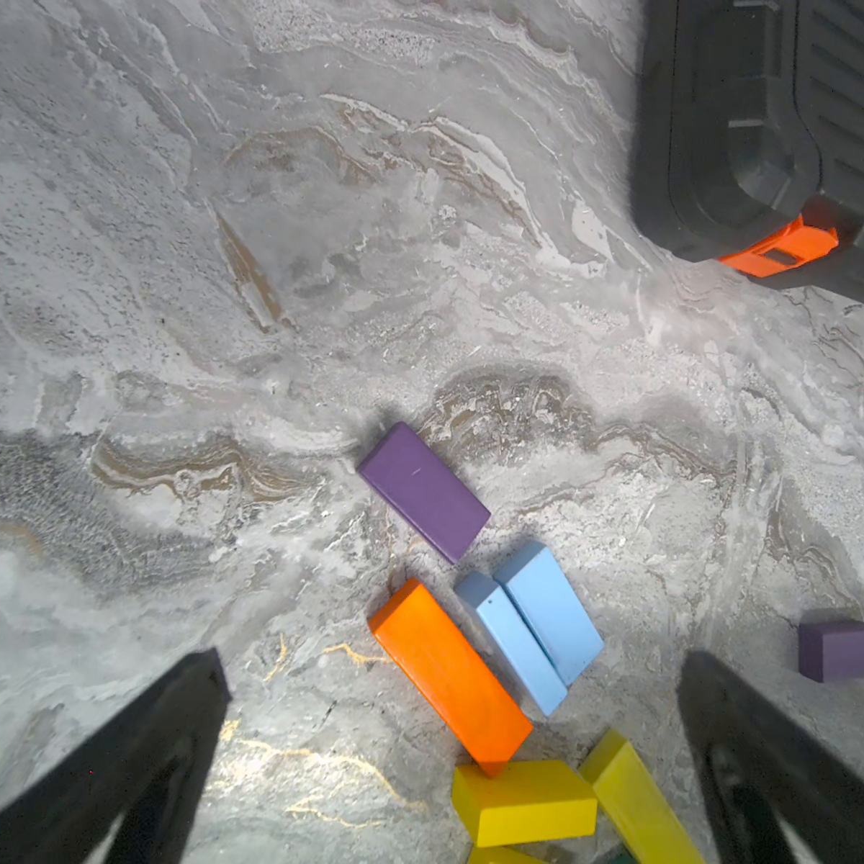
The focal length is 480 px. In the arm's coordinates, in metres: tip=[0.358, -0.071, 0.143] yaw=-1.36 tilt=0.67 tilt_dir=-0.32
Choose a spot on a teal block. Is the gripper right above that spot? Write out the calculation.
Teal block: pixel (531, 577)
Going straight down, the gripper lands at: (342, 559)
Offset right in the image ≈ 0.087 m
Offset up in the image ≈ -0.011 m
Image right, in the arm's axes = (cos(yaw), sin(yaw)) = (cos(-1.36), sin(-1.36)) = (0.209, -0.978)
Image up, in the arm's axes = (-sin(yaw), cos(yaw)) = (0.978, 0.209)
Move = offset right × image right + offset up × image up = 0.087 × (0.209, -0.978) + (-0.011) × (0.978, 0.209) = (0.007, -0.087) m
Target = tip + move = (0.358, -0.071) + (0.007, -0.087) = (0.365, -0.158) m
Distance to move = √(0.007² + (-0.087)²) = 0.087 m
Lined up (within 0.02 m)? 0.087 ≥ 0.02, so no
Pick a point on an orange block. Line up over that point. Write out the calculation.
Orange block: pixel (415, 631)
Going straight down, the gripper lands at: (342, 559)
Offset right in the image ≈ 0.030 m
Offset up in the image ≈ -0.028 m
Image right, in the arm's axes = (cos(yaw), sin(yaw)) = (cos(-1.36), sin(-1.36)) = (0.209, -0.978)
Image up, in the arm's axes = (-sin(yaw), cos(yaw)) = (0.978, 0.209)
Move = offset right × image right + offset up × image up = 0.030 × (0.209, -0.978) + (-0.028) × (0.978, 0.209) = (-0.021, -0.035) m
Target = tip + move = (0.358, -0.071) + (-0.021, -0.035) = (0.337, -0.106) m
Distance to move = √((-0.021)² + (-0.035)²) = 0.041 m
Already lined up (within 0.02 m)? 0.041 ≥ 0.02, so no
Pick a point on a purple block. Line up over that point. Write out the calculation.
Purple block: pixel (401, 469)
Going straight down, the gripper lands at: (342, 559)
Offset right in the image ≈ 0.022 m
Offset up in the image ≈ 0.038 m
Image right, in the arm's axes = (cos(yaw), sin(yaw)) = (cos(-1.36), sin(-1.36)) = (0.209, -0.978)
Image up, in the arm's axes = (-sin(yaw), cos(yaw)) = (0.978, 0.209)
Move = offset right × image right + offset up × image up = 0.022 × (0.209, -0.978) + 0.038 × (0.978, 0.209) = (0.042, -0.014) m
Target = tip + move = (0.358, -0.071) + (0.042, -0.014) = (0.400, -0.085) m
Distance to move = √(0.042² + (-0.014)²) = 0.044 m
Already lined up (within 0.02 m)? 0.044 ≥ 0.02, so no
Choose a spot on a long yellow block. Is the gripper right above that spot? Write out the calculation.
Long yellow block: pixel (531, 805)
Going straight down, the gripper lands at: (342, 559)
Offset right in the image ≈ 0.078 m
Offset up in the image ≈ -0.099 m
Image right, in the arm's axes = (cos(yaw), sin(yaw)) = (cos(-1.36), sin(-1.36)) = (0.209, -0.978)
Image up, in the arm's axes = (-sin(yaw), cos(yaw)) = (0.978, 0.209)
Move = offset right × image right + offset up × image up = 0.078 × (0.209, -0.978) + (-0.099) × (0.978, 0.209) = (-0.081, -0.097) m
Target = tip + move = (0.358, -0.071) + (-0.081, -0.097) = (0.277, -0.168) m
Distance to move = √((-0.081)² + (-0.097)²) = 0.126 m
Lined up (within 0.02 m)? 0.126 ≥ 0.02, so no
